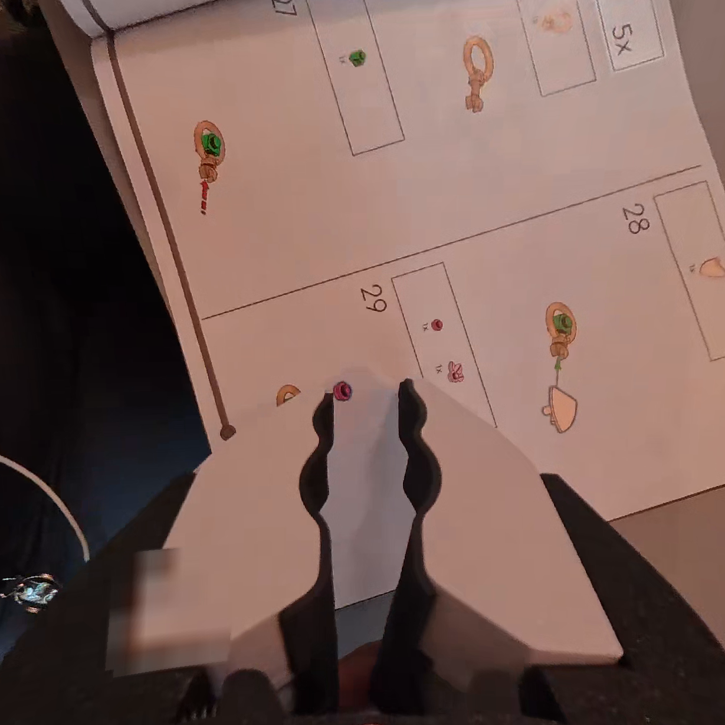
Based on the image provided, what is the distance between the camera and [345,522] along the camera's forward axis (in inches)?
5.48

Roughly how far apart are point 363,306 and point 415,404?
4.8 centimetres

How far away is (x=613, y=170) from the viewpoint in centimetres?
15.8

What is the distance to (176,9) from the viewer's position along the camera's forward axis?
16.9cm

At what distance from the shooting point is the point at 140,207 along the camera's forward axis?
16.2 centimetres

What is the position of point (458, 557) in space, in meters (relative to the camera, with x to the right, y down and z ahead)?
(0.016, 0.032, 0.072)

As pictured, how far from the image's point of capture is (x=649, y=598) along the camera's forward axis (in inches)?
2.53

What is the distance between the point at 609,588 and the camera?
6.6 centimetres

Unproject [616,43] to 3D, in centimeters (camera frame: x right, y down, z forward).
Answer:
(8.2, -9.9, 16.5)

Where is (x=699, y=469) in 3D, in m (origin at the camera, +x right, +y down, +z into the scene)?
(0.103, 0.033, 0.137)

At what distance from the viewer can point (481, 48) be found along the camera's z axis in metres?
0.167

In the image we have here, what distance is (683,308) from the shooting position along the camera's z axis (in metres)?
0.148

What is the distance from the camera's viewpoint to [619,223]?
0.154 m

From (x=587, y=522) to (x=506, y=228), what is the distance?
103mm
